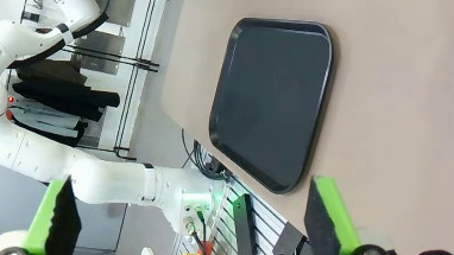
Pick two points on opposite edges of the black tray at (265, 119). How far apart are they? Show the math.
Actual span ≈ 26.5 cm
Edge pixels: (251, 175), (289, 22)
Span in the image = √((289 - 251)² + (175 - 22)²) = 158 px
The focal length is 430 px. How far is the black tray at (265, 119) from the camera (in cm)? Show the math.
Distance from the camera = focal length × actual span / span in the image = 430 × 26.5 / 158 = 72.1 cm
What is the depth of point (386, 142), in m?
0.444
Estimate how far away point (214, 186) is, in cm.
109.4
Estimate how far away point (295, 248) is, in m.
0.739
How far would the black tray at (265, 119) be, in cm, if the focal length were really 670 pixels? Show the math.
Distance from the camera = focal length × actual span / span in the image = 670 × 26.5 / 158 = 112.4 cm
